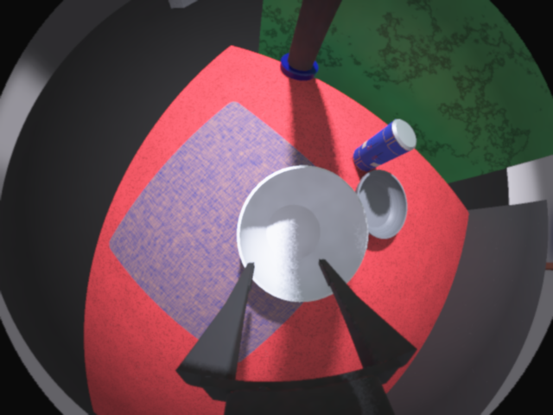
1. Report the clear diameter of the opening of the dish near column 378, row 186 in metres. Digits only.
0.123
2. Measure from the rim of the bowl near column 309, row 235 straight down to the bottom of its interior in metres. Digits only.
0.086
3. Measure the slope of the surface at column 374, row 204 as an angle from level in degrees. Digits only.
0
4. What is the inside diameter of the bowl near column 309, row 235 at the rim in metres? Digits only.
0.169
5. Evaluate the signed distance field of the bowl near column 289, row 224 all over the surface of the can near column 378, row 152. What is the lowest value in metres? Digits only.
0.094
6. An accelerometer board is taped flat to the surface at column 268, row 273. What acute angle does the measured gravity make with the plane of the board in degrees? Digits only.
23
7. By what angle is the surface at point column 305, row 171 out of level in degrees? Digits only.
82
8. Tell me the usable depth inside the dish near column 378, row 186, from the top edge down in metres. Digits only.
0.032
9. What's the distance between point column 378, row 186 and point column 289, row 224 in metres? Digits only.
0.206
